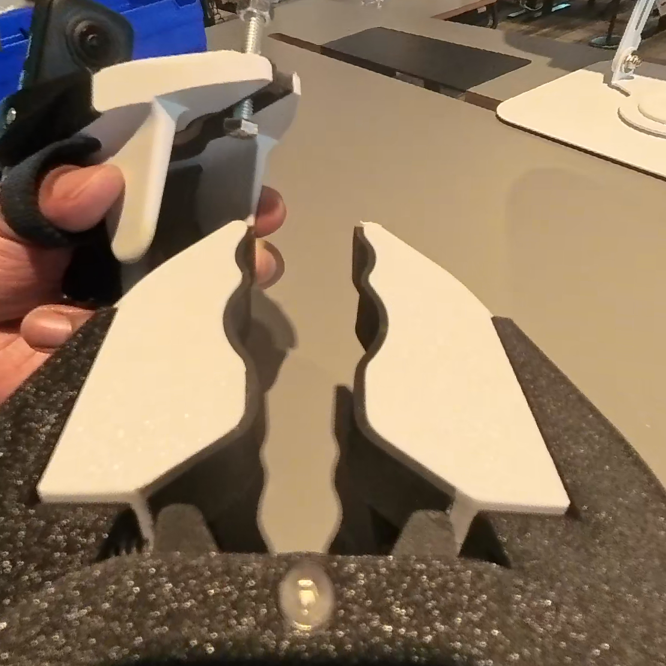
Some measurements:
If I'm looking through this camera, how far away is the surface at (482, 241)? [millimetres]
About 280 millimetres.
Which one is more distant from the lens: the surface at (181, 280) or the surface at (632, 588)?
The surface at (181, 280).
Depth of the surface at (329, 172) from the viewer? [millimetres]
About 352 millimetres.
